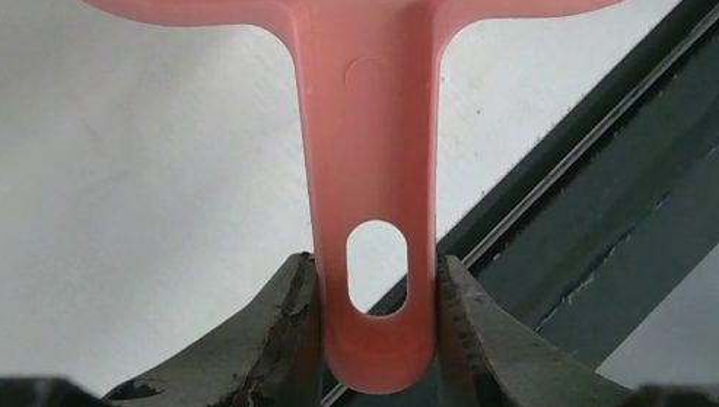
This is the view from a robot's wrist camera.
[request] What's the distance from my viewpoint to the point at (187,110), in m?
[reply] about 0.296 m
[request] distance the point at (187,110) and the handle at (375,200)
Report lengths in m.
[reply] about 0.196 m
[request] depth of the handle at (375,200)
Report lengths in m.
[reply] about 0.124 m
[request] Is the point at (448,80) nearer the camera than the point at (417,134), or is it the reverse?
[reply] the point at (417,134)
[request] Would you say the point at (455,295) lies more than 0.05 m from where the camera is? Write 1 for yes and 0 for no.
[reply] 1
